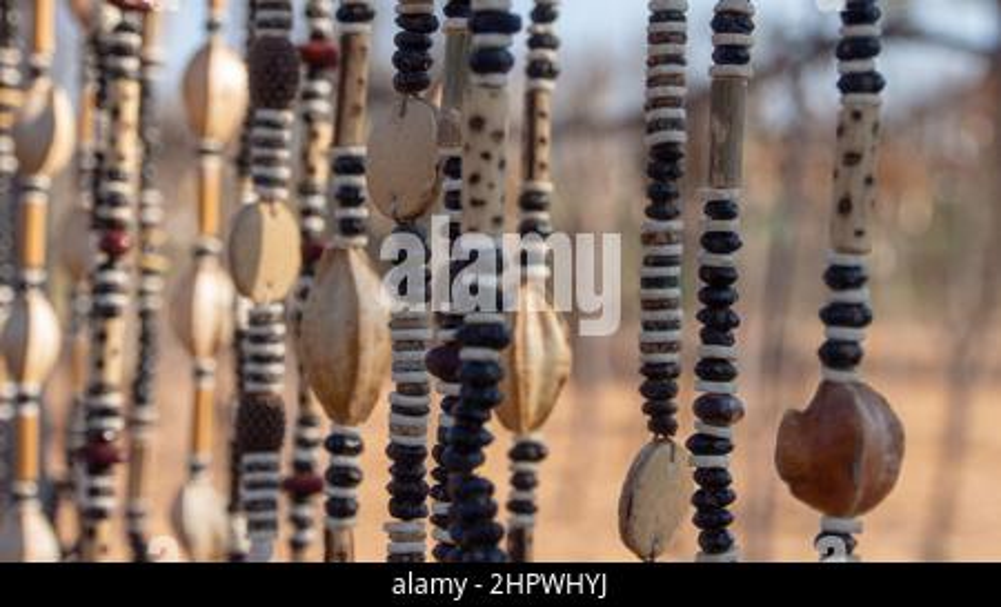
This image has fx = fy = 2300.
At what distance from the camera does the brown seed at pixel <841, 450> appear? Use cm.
I'd say 41.4 centimetres.
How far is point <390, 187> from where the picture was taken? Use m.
Estimated at 0.464 metres.
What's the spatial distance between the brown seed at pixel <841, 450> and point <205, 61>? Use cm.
About 25.0 centimetres, straight-line.
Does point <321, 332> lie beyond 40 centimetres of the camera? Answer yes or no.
yes
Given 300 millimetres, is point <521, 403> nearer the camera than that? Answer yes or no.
no
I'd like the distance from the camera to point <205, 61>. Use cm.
Maybe 60.2 centimetres.
